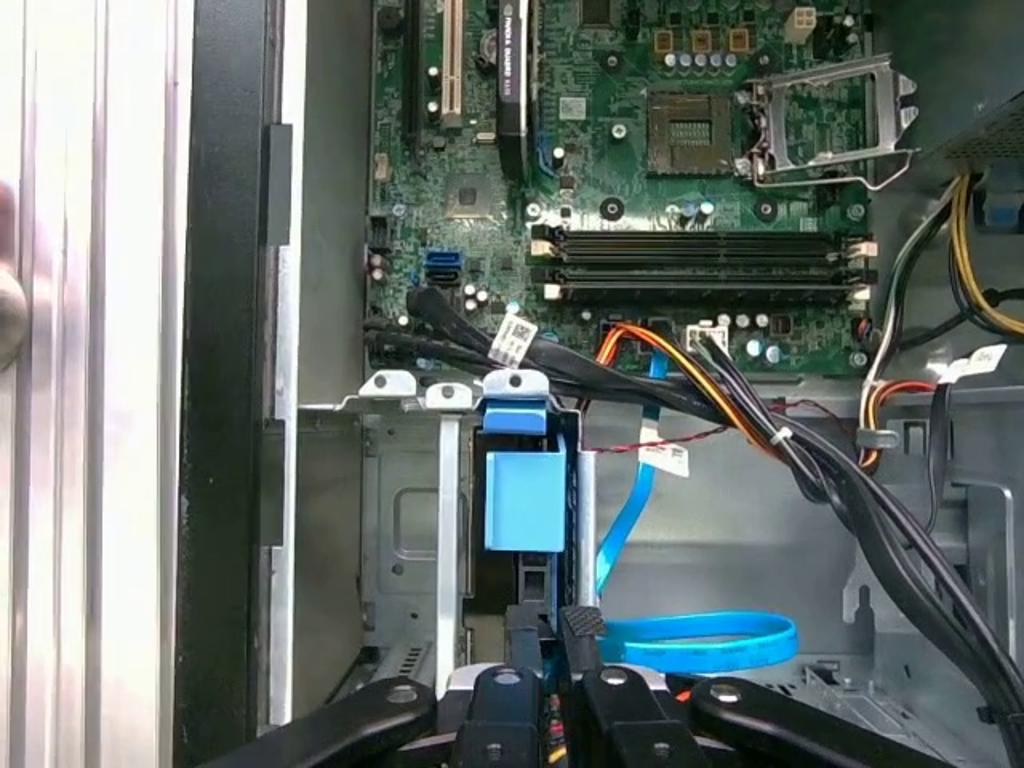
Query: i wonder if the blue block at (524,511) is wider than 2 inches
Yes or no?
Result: No
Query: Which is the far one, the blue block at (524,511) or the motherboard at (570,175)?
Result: The motherboard
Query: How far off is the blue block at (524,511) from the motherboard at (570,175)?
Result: 8.0 inches
